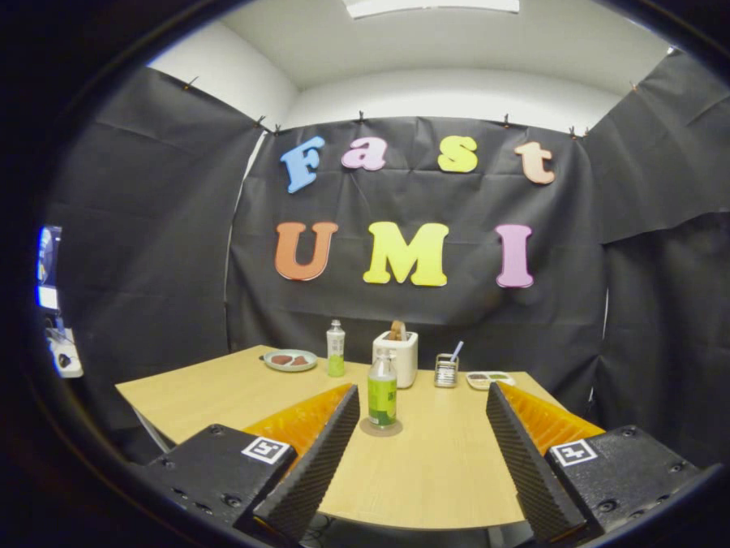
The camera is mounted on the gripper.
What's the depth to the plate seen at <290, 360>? 908 mm.
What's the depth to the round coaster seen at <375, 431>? 461 mm.
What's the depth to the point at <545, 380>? 829 mm.
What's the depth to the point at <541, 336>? 870 mm.
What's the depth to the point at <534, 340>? 877 mm.
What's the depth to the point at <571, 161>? 888 mm.
